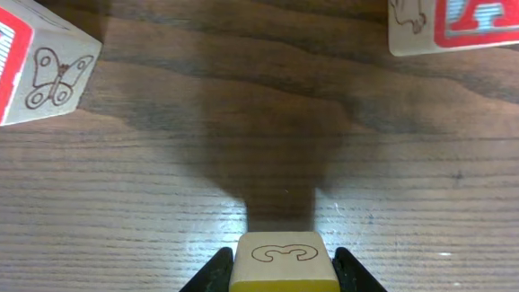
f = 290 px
Q: In the image seen by the wrist camera, must the arm shift upward or downward to aim at the butterfly block at (39, 66)?
A: up
Q: Sideways, where's the butterfly block at (39, 66) compared to the fingertips? I need it in mm.
A: 63 mm left
Q: In gripper-forward terms, how far away is the butterfly block at (39, 66) from the tips? I need it in mm.
A: around 9 mm
